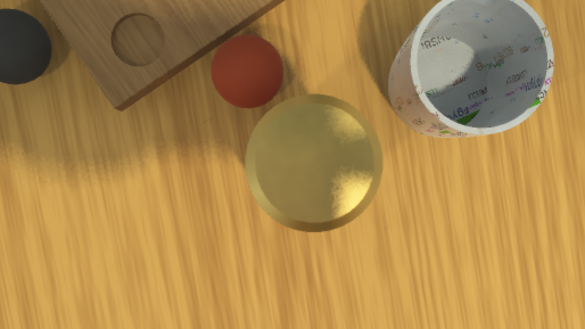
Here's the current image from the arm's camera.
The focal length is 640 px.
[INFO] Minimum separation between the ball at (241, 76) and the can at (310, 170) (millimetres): 14 millimeters
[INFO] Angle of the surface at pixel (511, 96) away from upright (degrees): 2°
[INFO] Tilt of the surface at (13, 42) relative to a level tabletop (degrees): 24°
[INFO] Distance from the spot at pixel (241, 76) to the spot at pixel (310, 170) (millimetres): 111 millimeters
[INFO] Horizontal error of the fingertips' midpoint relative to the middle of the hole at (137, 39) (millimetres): 135 millimeters
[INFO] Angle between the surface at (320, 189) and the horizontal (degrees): 0°
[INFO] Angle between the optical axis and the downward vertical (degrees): 2°
